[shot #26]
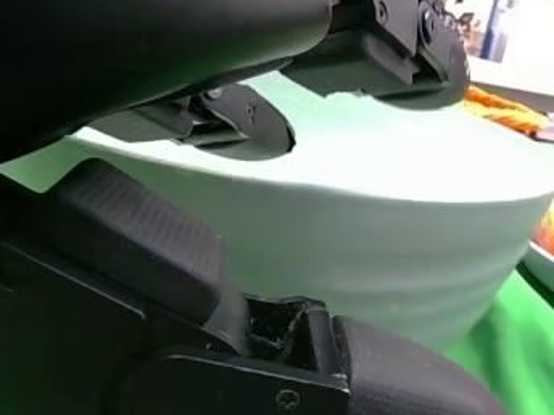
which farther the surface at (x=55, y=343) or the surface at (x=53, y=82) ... the surface at (x=55, y=343)
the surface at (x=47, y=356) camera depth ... 93 millimetres
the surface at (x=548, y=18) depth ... 5558 millimetres
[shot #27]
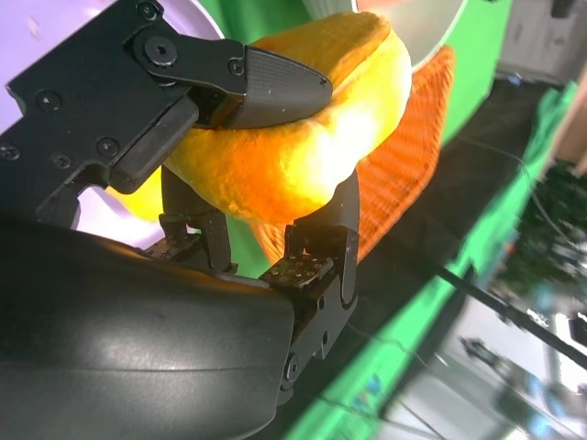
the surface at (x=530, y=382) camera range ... 1244 millimetres
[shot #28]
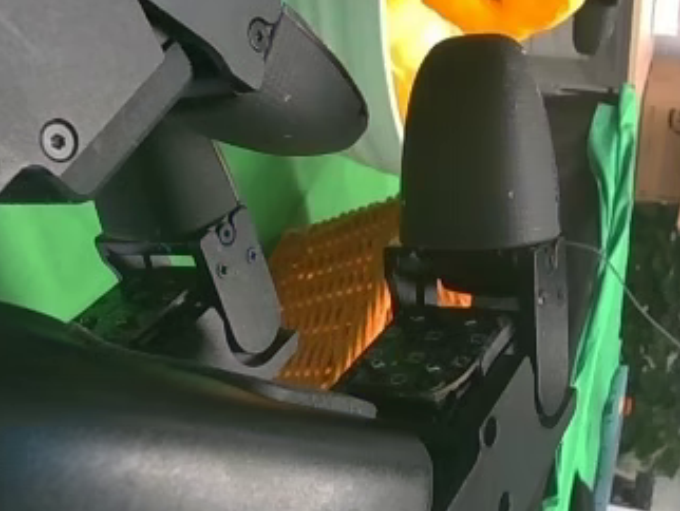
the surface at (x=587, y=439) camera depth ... 1353 millimetres
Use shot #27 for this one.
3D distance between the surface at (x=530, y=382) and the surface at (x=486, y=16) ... 1233 millimetres
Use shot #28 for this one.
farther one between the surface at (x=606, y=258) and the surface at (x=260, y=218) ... the surface at (x=606, y=258)
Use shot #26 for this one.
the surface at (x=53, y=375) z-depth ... 94 millimetres
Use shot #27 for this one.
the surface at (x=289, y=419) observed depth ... 759 millimetres
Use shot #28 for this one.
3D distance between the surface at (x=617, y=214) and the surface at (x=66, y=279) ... 1128 millimetres
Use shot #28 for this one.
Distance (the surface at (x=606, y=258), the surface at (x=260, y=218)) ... 879 millimetres
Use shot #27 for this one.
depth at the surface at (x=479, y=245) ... 1078 millimetres
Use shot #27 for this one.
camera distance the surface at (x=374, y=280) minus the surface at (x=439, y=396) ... -609 millimetres
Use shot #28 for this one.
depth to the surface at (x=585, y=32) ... 457 millimetres
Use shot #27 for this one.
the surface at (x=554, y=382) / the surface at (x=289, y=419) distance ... 1209 millimetres
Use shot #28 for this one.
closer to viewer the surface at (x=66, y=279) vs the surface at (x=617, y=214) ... the surface at (x=66, y=279)
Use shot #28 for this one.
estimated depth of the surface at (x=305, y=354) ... 335 millimetres
